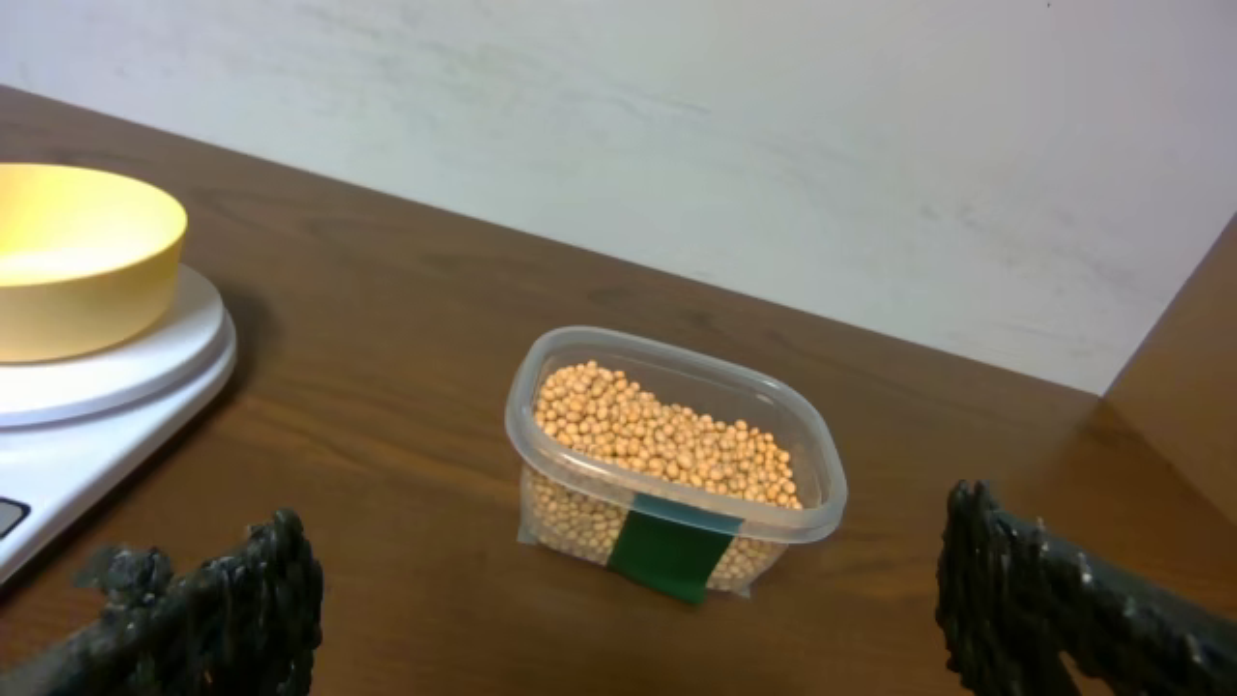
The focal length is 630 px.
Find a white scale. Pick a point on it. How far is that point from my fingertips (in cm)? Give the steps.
Where the fingertips would meet: pixel (610, 575), depth ~ 9.5 cm
White scale: pixel (97, 406), depth ~ 26.2 cm
Forward = object depth - fingertip depth = 26.2 - 9.5 = 16.7 cm
Right of the fingertips ~ -21.7 cm
Down from the fingertips ~ -0.9 cm
Distance = sqrt(forward**2 + right**2 + down**2) = sqrt(16.7**2 + (-21.7)**2 + (-0.9)**2) = 27.4 cm
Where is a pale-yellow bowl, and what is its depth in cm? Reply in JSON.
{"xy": [91, 225], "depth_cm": 31.7}
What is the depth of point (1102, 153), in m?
0.564
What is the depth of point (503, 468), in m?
0.337
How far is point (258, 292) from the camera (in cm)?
41.6
